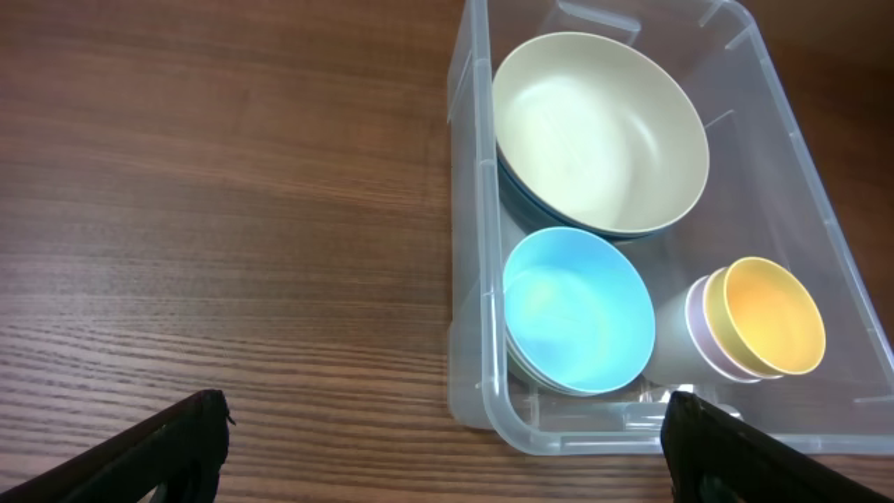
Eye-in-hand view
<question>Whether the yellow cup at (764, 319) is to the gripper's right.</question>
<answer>Yep.</answer>
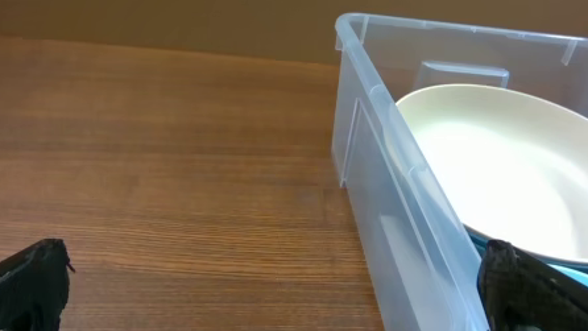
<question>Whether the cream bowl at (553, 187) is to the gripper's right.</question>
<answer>Yep.</answer>
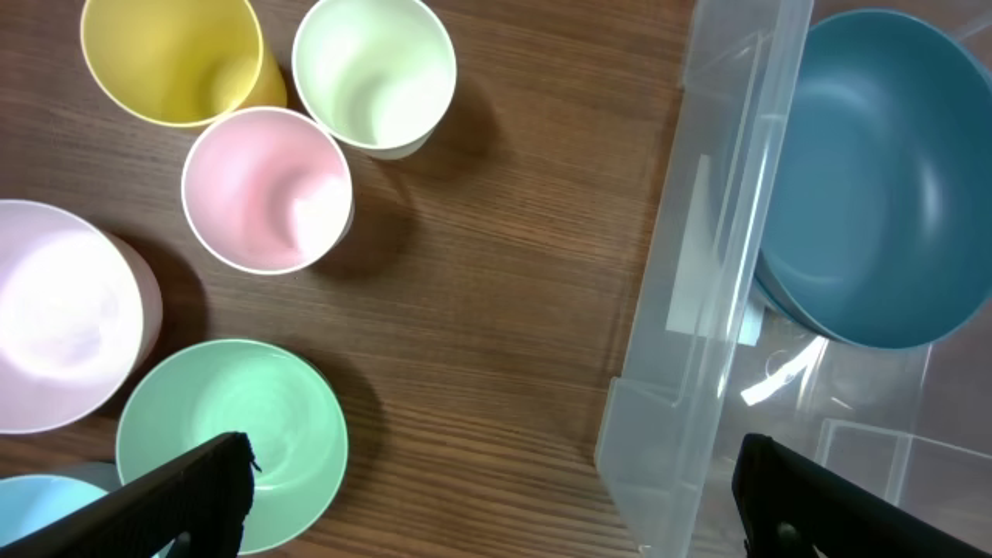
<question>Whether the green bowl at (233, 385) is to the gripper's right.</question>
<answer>Nope.</answer>
